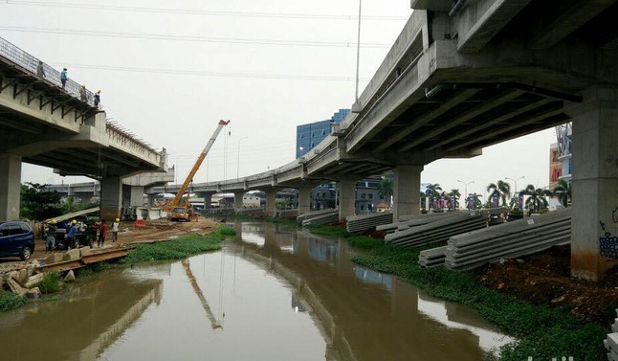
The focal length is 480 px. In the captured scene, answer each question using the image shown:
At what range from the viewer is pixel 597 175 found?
13722 millimetres

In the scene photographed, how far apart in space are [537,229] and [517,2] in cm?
1196

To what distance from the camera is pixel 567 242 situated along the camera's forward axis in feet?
63.7

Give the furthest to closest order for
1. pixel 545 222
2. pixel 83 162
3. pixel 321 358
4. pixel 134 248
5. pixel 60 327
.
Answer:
pixel 83 162 > pixel 134 248 > pixel 545 222 > pixel 60 327 > pixel 321 358

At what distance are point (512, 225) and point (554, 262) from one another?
10.7 ft

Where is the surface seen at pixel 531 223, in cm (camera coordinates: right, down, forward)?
(935, 181, 2013)

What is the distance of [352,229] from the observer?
47.9 metres

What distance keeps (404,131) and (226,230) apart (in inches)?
1009

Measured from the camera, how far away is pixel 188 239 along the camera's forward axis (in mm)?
33094

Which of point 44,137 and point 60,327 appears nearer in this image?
point 60,327

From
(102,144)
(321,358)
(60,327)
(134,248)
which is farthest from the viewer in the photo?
(102,144)

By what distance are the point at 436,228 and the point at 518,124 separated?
782cm

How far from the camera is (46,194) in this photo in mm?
51183

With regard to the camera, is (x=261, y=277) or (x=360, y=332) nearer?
(x=360, y=332)

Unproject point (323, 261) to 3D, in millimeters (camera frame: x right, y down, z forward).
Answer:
(827, 4553, 26610)

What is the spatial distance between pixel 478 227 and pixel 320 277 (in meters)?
13.9

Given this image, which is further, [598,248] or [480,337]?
[598,248]

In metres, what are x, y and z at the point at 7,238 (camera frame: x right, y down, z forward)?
(-12.00, 2.32, 18.75)

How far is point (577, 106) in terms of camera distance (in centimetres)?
1501

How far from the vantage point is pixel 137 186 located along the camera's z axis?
253 feet

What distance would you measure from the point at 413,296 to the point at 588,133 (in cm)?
749

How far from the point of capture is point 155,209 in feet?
241

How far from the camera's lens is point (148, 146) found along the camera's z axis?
52.9m
